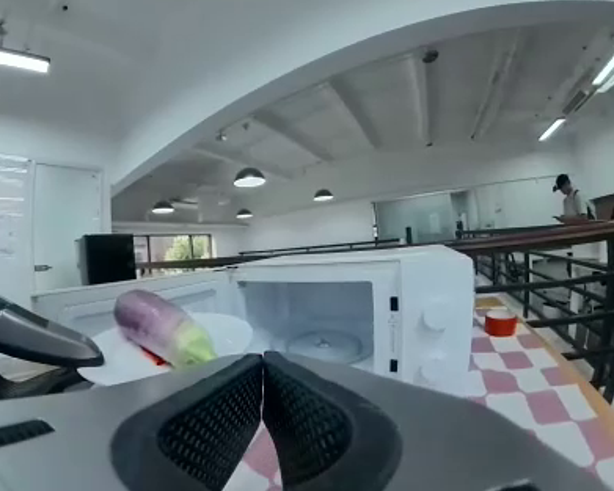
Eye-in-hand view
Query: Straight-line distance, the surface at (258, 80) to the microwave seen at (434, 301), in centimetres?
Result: about 174.1 centimetres
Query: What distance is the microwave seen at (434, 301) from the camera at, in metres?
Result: about 0.309 metres
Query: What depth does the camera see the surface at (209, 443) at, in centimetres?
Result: about 6.4 centimetres
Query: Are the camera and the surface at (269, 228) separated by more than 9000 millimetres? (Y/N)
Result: N
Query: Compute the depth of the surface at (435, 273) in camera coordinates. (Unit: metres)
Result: about 0.309 metres
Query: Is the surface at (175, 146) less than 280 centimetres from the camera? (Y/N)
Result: Y
